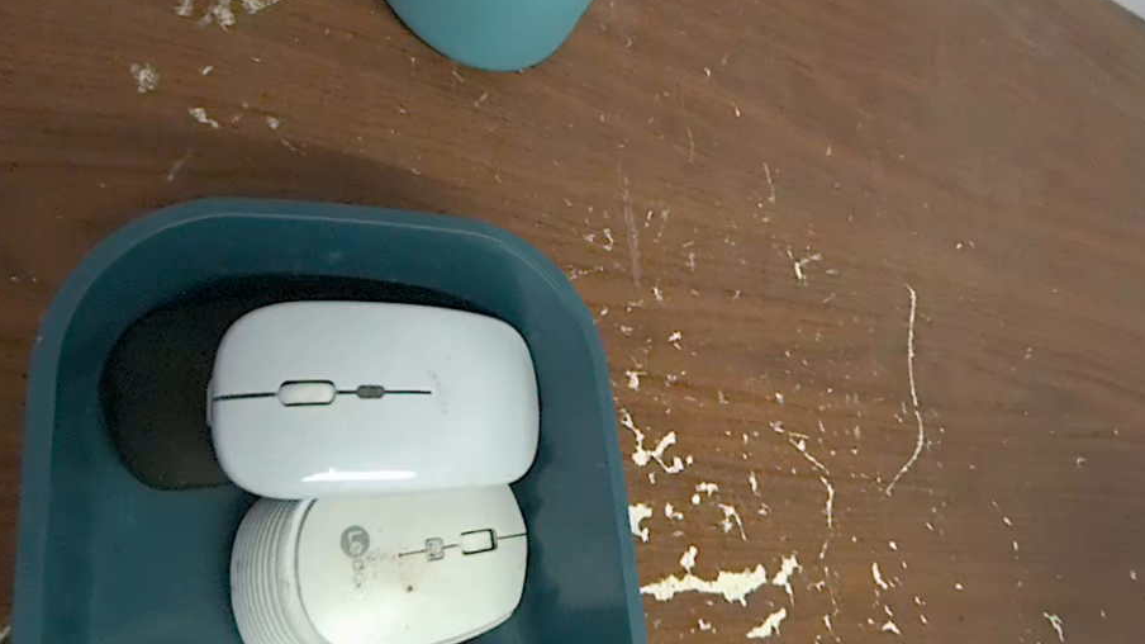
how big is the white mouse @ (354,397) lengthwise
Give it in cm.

10.3 centimetres

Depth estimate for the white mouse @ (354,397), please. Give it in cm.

25.0 centimetres

